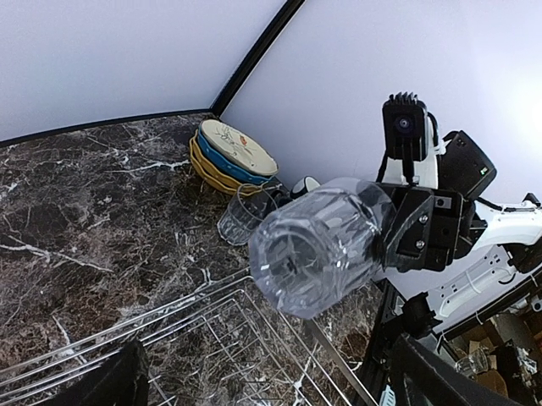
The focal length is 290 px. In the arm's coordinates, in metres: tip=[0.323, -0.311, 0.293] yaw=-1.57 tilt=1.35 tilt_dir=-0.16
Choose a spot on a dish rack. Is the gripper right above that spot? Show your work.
Dish rack: pixel (221, 348)
Where the gripper would land: below the picture
Error right in the picture: about 0.113 m
Error up in the picture: about 0.119 m
Picture right, in the arm's axes = (cos(yaw), sin(yaw)) = (cos(-1.57), sin(-1.57)) = (0.001, -1.000)
Picture up, in the arm's axes = (-sin(yaw), cos(yaw)) = (1.000, 0.001)
Move = error right * picture right + error up * picture up = 0.113 * (0.001, -1.000) + 0.119 * (1.000, 0.001) = (0.119, -0.113) m
Goal = tip + move = (0.323, -0.311) + (0.119, -0.113) = (0.442, -0.424) m
Distance to move = sqrt(0.119^2 + (-0.113)^2) = 0.164 m
Lined up (within 0.02 m)? 0.164 >= 0.02, so no
